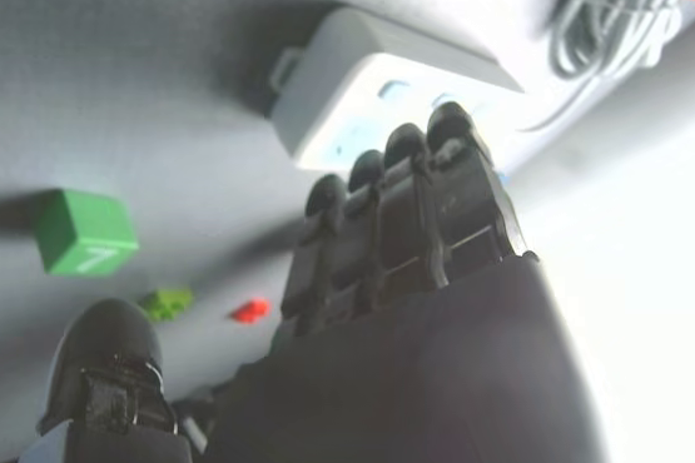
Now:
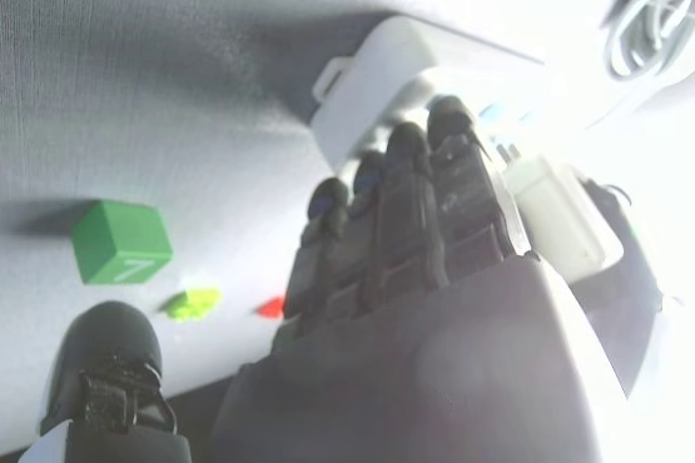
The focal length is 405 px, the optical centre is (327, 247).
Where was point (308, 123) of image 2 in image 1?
[268, 114]
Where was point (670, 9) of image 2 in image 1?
[609, 7]
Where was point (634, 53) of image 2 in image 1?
[577, 50]
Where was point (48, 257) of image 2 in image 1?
[9, 250]
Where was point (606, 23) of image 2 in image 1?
[549, 22]
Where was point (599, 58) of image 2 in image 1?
[544, 56]
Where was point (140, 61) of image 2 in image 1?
[96, 44]
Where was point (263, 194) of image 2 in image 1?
[228, 188]
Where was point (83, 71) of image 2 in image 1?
[39, 53]
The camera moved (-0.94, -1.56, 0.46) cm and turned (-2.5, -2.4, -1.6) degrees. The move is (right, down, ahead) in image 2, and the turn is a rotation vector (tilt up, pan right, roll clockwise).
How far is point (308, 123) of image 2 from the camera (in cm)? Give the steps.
In image 1: (268, 114)
Lens distortion: small
Corrected for the turn = (268, 114) rotated by (2.5, 2.4, 1.6) degrees = (288, 93)
Parallax in y = 93 − 123 = -30 px
Pixels from centre = 93 − 247 = -154 px
Depth = (focal length × move down − pixels from centre × move ahead) ÷ parallax = (405 × (-1.56) − (-154) × 0.46) ÷ (-30) = (-631.8 − (-70.84)) ÷ (-30) = -560.96 ÷ (-30) = 18.7 cm
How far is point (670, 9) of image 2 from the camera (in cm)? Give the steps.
In image 1: (609, 7)
Lens distortion: too large to triangulate
Estimated depth ≈ 20.8 cm
